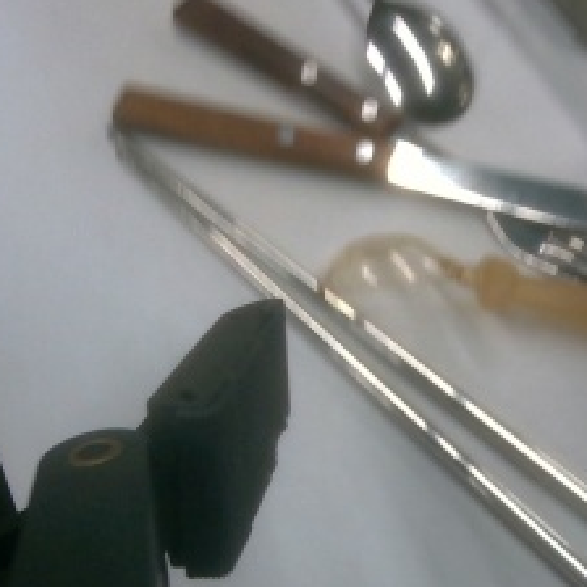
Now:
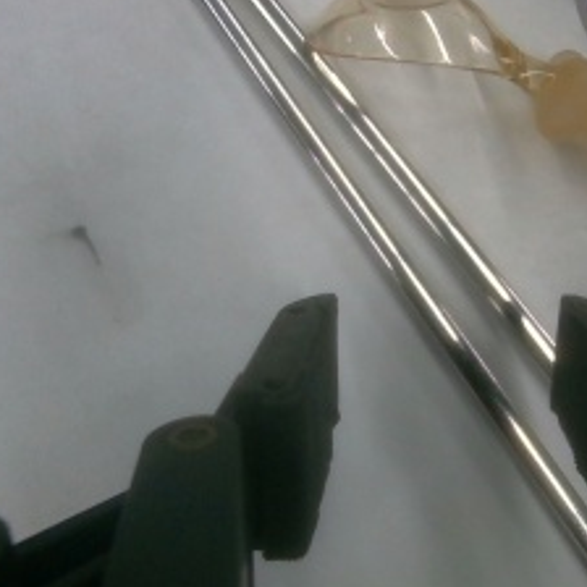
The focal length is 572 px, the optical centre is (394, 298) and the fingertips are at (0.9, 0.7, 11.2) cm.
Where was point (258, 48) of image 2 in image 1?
[286, 293]
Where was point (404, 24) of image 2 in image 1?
[380, 263]
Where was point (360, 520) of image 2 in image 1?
out of view
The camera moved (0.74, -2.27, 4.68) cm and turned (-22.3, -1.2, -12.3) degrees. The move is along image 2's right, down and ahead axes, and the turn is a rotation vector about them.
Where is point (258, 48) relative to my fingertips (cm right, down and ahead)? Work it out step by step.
In image 1: (286, 293)
Lens distortion: small
Without the rotation = (286, 293) rotated by (22.3, 1.2, 12.3) degrees = (318, 35)
Parallax in x = 318 - 258 = 60 px
Pixels from centre = 318 - 394 = -76 px
Depth = (focal length * move right - pixels from centre * move ahead) / parallax = (572 * 0.74 - (-76) * 4.68) / 60 = (423.28 - (-355.68)) / 60 = 778.96 / 60 = 13.0 cm
Right of the camera = (x - centre x) * depth / focal length = (258 - 394) * 13.0 / 572 = -3.1 cm
Down from the camera = (y - centre y) * depth / focal length = (48 - 298) * 13.0 / 572 = -5.7 cm
Offset = (right, down, depth) - fingertips = (-3.1, -5.7, 13.0) - (0.9, 0.7, 11.2) = (-4.0, -6.4, 1.8) cm
Between the fingers? no
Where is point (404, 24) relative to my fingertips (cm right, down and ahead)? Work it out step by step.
In image 1: (380, 263)
Lens distortion: small
Without the rotation = (380, 263) rotated by (22.3, 1.2, 12.3) degrees = (426, 22)
Parallax in x = 426 - 404 = 22 px
Pixels from centre = 426 - 394 = 32 px
Depth = (focal length * move right - pixels from centre * move ahead) / parallax = (572 * 0.74 - 32 * 4.68) / 22 = (423.28 - 149.76) / 22 = 273.52 / 22 = 12.4 cm
Right of the camera = (x - centre x) * depth / focal length = (404 - 394) * 12.4 / 572 = 0.2 cm
Down from the camera = (y - centre y) * depth / focal length = (24 - 298) * 12.4 / 572 = -5.9 cm
Offset = (right, down, depth) - fingertips = (0.2, -5.9, 12.4) - (0.9, 0.7, 11.2) = (-0.7, -6.6, 1.2) cm
Between the fingers? no
